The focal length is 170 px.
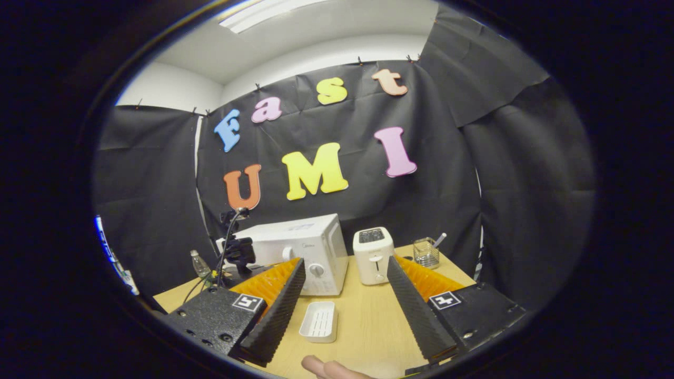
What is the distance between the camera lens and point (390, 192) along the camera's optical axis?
847 mm

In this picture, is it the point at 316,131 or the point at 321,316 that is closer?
the point at 321,316

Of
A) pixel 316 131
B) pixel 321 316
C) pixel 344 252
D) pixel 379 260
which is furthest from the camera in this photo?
pixel 316 131

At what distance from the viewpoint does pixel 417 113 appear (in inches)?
31.56

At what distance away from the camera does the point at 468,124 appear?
62.6 centimetres

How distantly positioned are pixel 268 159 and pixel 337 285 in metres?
0.879

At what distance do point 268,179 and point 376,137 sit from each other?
69.3 centimetres

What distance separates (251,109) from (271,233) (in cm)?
106.7

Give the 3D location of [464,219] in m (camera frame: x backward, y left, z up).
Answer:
(-0.736, -0.703, -0.167)

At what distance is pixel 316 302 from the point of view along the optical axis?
1.206 feet

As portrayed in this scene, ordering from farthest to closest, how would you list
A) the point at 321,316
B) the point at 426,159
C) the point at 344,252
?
the point at 426,159, the point at 344,252, the point at 321,316

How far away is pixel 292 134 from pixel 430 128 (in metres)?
0.825

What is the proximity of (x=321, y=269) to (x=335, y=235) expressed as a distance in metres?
0.179

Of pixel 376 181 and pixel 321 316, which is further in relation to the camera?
pixel 376 181

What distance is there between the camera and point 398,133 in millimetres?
839

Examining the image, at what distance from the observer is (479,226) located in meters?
0.696

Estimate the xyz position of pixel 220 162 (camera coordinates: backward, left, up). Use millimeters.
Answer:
(-999, 866, 253)

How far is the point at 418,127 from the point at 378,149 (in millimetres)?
292

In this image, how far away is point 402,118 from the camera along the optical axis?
32.51 inches

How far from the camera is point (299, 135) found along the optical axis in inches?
37.32

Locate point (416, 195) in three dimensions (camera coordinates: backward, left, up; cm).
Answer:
(-82.9, -41.8, -1.7)

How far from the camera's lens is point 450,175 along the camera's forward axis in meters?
0.765

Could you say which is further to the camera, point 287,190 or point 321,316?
point 287,190
